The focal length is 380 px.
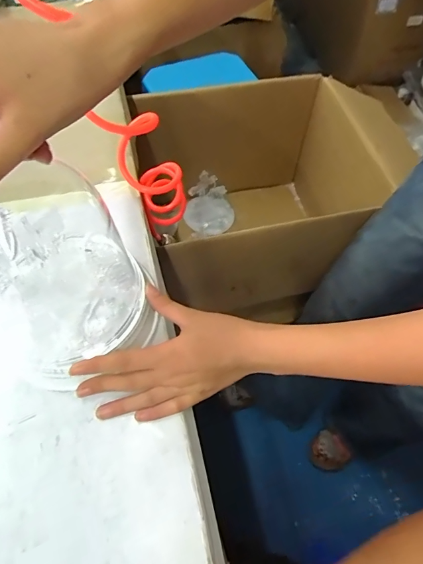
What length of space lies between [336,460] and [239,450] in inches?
9.49

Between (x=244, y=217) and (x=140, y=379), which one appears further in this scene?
(x=244, y=217)

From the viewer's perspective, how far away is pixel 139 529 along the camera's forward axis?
28.8 centimetres

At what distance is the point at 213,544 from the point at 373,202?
78.6 cm

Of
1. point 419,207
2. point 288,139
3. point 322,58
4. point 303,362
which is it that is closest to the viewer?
point 303,362

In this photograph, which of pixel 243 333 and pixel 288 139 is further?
pixel 288 139

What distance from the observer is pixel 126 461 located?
31.7cm

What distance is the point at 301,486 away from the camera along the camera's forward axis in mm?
927

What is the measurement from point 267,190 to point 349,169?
0.236 meters

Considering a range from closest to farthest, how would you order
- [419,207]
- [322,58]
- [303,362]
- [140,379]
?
1. [303,362]
2. [140,379]
3. [419,207]
4. [322,58]

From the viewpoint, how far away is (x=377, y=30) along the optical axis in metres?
1.422

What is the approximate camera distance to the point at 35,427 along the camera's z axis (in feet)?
1.074

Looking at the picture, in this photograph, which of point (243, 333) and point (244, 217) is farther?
point (244, 217)

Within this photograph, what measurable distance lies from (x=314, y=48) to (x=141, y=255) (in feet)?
4.599

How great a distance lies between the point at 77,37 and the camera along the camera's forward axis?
204 mm

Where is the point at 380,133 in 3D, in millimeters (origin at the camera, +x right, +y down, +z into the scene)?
(364, -321, 825)

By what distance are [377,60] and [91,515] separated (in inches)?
71.01

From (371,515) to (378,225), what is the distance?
2.292ft

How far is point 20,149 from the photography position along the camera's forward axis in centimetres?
20.2

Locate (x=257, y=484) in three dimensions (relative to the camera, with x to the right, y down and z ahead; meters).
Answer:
(0.113, 0.494, 0.935)

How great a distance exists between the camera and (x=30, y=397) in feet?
1.129

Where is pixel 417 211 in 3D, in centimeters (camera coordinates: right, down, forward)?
(27.6, -9.5, 51.2)

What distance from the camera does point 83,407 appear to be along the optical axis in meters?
0.338
